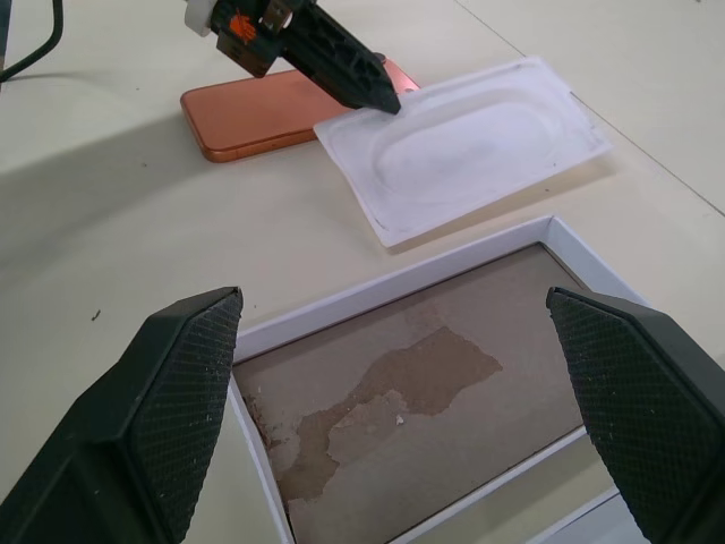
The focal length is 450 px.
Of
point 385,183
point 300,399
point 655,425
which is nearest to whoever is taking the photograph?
point 655,425

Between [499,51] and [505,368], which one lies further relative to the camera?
[499,51]

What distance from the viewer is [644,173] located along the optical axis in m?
0.289

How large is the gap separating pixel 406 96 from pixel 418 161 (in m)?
0.050

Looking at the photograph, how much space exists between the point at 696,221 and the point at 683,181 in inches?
1.55

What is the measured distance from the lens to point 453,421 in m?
0.182

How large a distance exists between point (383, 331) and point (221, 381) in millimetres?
128

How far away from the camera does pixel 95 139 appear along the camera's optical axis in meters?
0.298

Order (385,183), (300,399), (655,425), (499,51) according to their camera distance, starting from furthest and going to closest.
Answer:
(499,51) > (385,183) > (300,399) > (655,425)

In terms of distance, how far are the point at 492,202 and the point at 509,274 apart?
5.5 cm

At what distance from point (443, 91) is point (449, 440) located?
0.228 metres

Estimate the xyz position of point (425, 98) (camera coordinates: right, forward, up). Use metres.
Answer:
(0.045, 0.296, 0.115)

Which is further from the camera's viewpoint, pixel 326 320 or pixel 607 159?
pixel 607 159

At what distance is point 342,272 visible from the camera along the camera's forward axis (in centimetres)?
23.1

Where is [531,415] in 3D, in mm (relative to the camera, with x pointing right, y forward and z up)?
(72, 182, -59)

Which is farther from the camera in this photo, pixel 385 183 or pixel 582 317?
pixel 385 183

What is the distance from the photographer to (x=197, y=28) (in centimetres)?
22.2

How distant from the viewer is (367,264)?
234 mm

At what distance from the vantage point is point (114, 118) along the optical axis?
31.2 centimetres

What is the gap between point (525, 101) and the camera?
312 mm

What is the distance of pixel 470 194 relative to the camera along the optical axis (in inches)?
10.49

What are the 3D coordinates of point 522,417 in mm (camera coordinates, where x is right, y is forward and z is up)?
(68, 182, -60)
